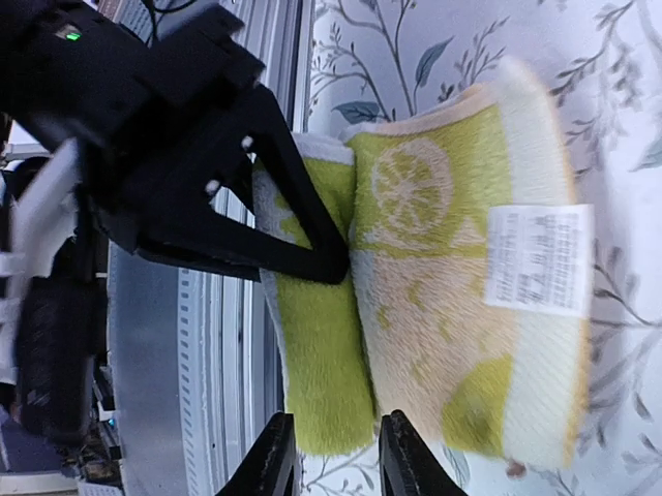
1. What's the vertical misalignment between the gripper heading and the white label @ [539, 245], seen in the wrist cam? Tell me briefly.
Move 4.5 centimeters up.
2. The white label @ [539, 245] right of the gripper?
Yes.
3. Along the viewing direction, how far away is the white label @ [539, 245]? Tell me briefly.
About 9.9 centimeters from the camera.
